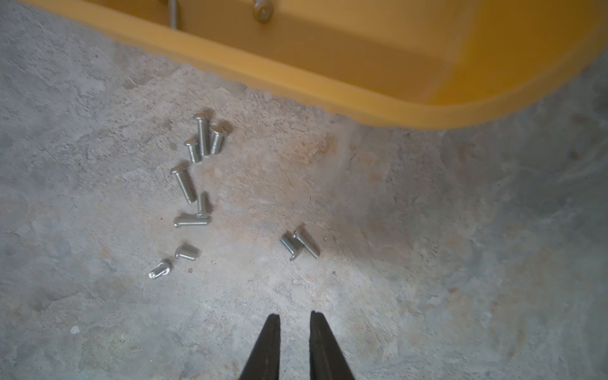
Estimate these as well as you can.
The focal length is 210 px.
(1) Is the screw at 178,170 inside 5 cm of the manipulator's finger tips? (yes/no)
Solution: no
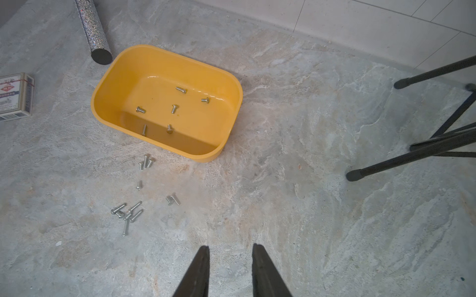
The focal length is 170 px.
(2) Is the screw at 116,209 inside 50 cm of the manipulator's finger tips? (yes/no)
Solution: yes
